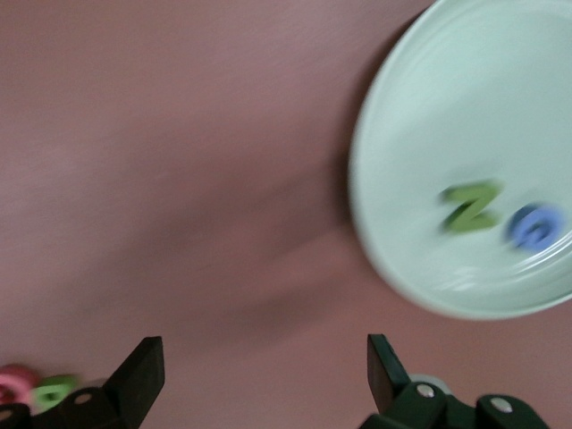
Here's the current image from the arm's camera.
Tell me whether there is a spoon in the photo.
No, there is no spoon in view.

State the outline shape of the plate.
The plate has a rounded, circular outline.

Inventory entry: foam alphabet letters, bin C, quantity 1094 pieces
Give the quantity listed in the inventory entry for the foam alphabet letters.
1094 pieces

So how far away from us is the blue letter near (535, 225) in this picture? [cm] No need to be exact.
22 cm

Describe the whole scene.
A pale mint plate holding a green Z-shaped piece and a round blue piece sits on a pinkish surface, cut off by the right edge of the photo. Black gripper fingers reach in from the bottom, and a pink piece and a green piece are partly visible at the lower left.

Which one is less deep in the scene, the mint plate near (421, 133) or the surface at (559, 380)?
the mint plate near (421, 133)

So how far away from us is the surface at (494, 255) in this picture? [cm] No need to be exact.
23 cm

